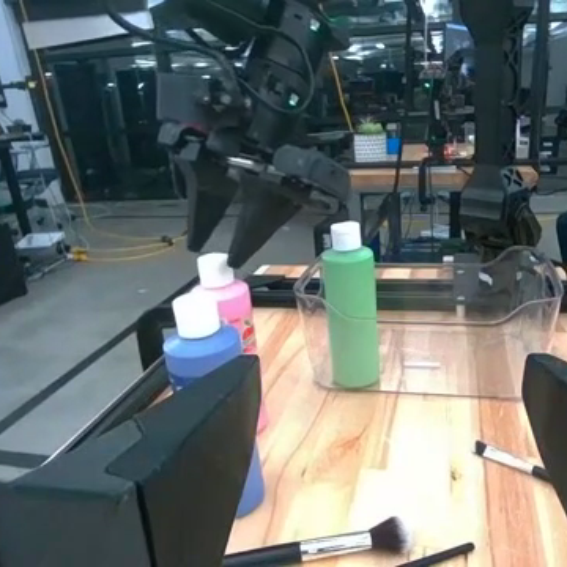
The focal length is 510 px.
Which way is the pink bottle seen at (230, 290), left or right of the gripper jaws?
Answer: From what I can see, left.
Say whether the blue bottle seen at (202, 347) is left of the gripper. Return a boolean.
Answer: true
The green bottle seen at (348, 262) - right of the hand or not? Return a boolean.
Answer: false
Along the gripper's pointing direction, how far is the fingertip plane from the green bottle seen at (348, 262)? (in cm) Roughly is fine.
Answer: 35 cm in the pointing direction.
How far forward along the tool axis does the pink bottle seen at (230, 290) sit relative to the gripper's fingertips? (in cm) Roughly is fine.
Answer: Looks like 30 cm.
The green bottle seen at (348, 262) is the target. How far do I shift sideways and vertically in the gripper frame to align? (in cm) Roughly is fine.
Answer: Go 2 cm left and 8 cm down.
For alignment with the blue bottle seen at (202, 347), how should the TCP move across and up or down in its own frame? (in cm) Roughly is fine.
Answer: To center the blue bottle seen at (202, 347) on the tool axis, the gripper moves 11 cm left and 9 cm down.
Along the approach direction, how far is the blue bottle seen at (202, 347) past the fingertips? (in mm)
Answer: Approximately 192 mm.
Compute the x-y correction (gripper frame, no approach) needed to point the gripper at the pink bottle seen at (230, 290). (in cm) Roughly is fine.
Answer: Move the gripper 11 cm left and 9 cm down.
